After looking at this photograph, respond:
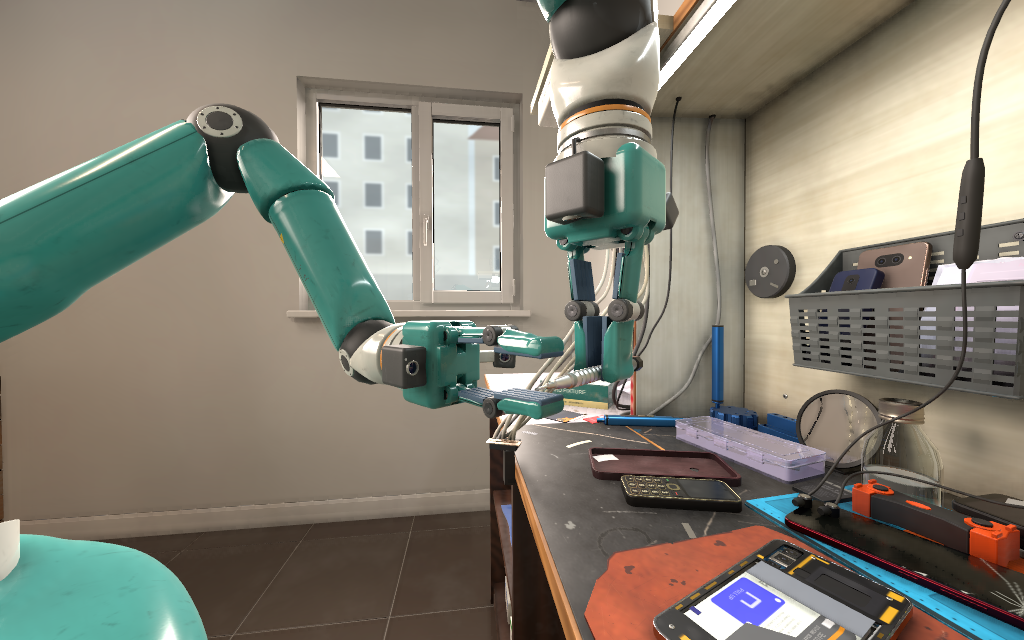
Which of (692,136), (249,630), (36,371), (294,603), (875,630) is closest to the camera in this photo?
(875,630)

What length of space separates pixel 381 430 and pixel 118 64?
76.62 inches

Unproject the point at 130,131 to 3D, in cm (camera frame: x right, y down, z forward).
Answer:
(-164.5, -81.3, 154.7)

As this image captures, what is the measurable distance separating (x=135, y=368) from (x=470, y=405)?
146.3 cm

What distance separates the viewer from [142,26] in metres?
1.55

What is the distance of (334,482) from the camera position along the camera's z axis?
167.7 cm

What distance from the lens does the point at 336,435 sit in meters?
1.68

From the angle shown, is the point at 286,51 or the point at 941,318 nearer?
the point at 941,318

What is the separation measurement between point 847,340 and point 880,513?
19.4 cm

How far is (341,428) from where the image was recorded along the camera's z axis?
5.504 ft

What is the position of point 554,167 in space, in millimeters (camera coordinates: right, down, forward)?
(26, -95, 222)

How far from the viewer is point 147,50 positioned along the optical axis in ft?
5.09

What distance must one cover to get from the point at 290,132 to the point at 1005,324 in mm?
2124

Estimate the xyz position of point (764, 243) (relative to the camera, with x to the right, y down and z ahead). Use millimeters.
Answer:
(442, -134, 628)

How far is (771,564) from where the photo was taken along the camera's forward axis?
0.27 m

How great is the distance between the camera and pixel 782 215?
0.59 meters

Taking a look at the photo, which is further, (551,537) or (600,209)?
(551,537)

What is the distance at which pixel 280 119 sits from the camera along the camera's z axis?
1626mm

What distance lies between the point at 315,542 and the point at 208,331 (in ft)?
3.39

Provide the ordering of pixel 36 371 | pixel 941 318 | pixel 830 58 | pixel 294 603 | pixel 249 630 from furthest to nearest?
pixel 36 371 → pixel 294 603 → pixel 249 630 → pixel 830 58 → pixel 941 318

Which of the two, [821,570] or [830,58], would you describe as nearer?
[821,570]

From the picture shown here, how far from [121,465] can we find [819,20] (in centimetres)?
256.2

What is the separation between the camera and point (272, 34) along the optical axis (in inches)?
63.65
